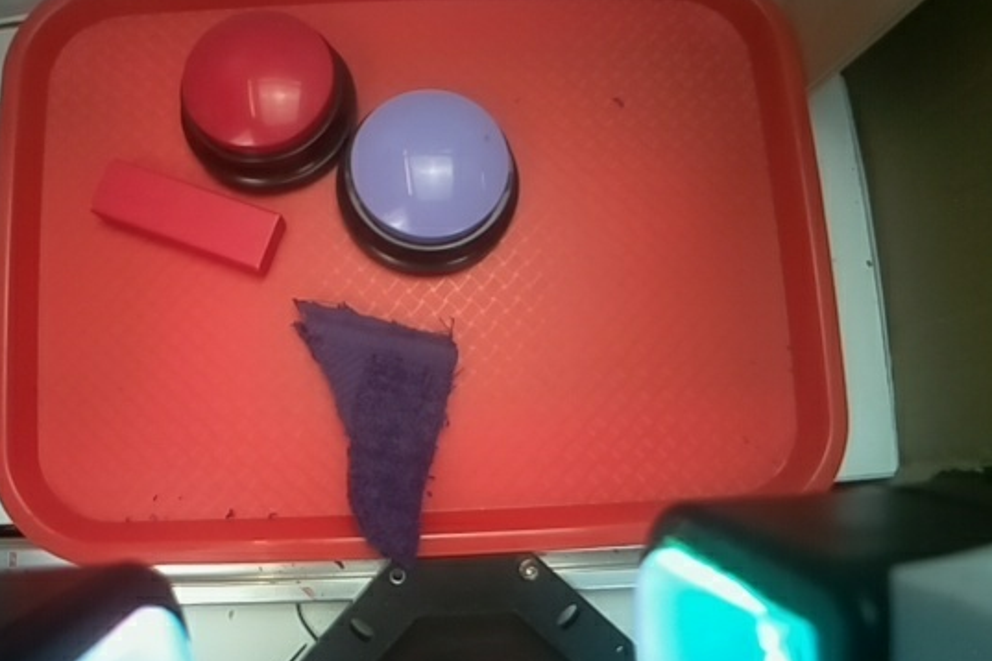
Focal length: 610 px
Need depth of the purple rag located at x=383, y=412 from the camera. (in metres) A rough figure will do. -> Seen from the camera, the purple rag located at x=383, y=412 lies at a depth of 0.28 m.
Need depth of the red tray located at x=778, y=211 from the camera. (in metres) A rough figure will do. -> Seen from the camera, the red tray located at x=778, y=211 lies at a depth of 0.31 m.
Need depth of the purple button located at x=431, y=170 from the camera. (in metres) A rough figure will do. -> Seen from the camera, the purple button located at x=431, y=170 lies at a depth of 0.27 m.
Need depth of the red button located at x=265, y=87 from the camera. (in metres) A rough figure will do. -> Seen from the camera, the red button located at x=265, y=87 lies at a depth of 0.27 m.
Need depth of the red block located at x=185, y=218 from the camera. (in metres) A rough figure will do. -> Seen from the camera, the red block located at x=185, y=218 lies at a depth of 0.29 m.
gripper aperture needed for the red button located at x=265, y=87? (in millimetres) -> In reality, the red button located at x=265, y=87 is 77 mm wide.
